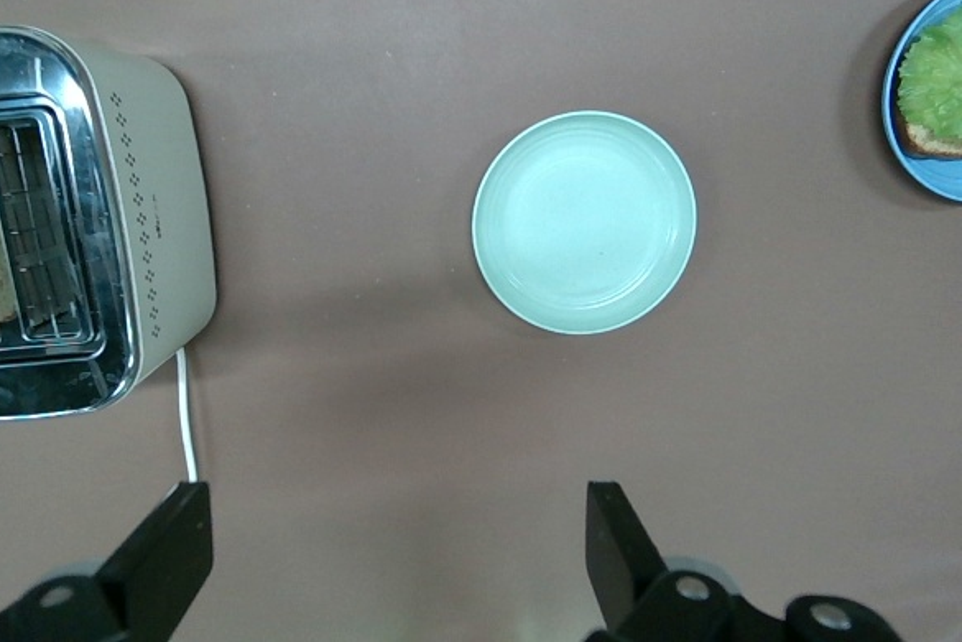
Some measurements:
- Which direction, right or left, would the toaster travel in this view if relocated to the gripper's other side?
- Right.
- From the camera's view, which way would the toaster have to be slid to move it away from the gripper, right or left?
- Left.
